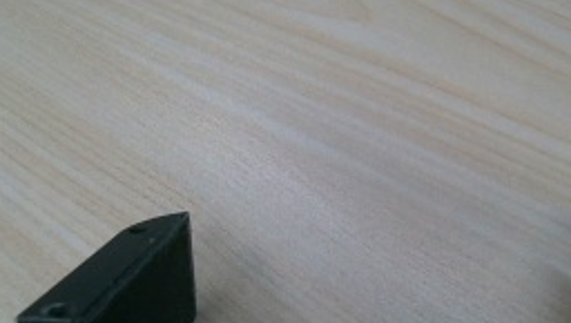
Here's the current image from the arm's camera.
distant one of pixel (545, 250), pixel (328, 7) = Pixel (328, 7).
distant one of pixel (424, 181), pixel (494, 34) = Pixel (494, 34).
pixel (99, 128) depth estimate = 14 cm.
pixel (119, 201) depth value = 12 cm.
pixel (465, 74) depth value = 13 cm.
